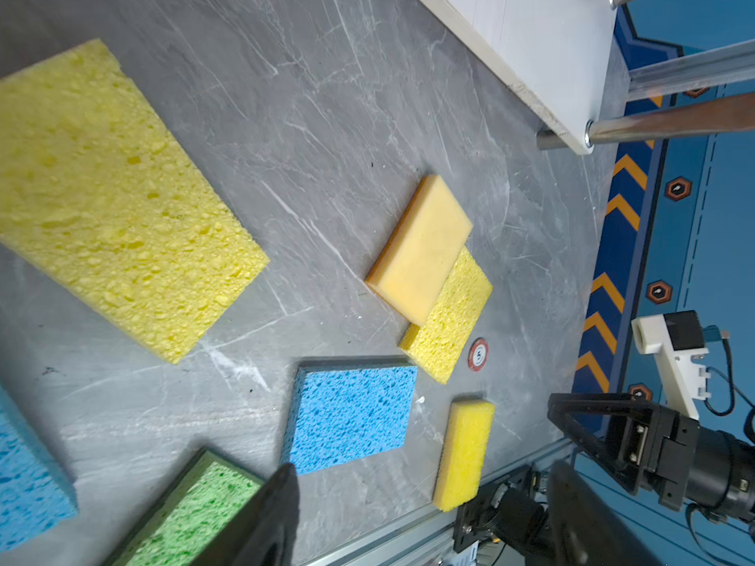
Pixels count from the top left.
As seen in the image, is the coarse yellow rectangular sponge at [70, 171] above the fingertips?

Yes.

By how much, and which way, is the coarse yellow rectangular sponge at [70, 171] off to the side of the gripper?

For the coarse yellow rectangular sponge at [70, 171]: 143 mm left.

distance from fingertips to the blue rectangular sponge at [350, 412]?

It's 208 mm.

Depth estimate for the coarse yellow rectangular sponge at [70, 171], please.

Depth: 141 mm.

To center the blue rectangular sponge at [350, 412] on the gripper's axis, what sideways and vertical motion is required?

Aligning the claw with the blue rectangular sponge at [350, 412] in the tool frame takes 59 mm left and 129 mm down.

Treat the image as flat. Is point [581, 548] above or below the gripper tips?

Point [581, 548] appears below the gripper tips in the image.

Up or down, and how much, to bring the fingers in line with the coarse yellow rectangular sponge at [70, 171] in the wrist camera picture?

Approximately 64 mm up.

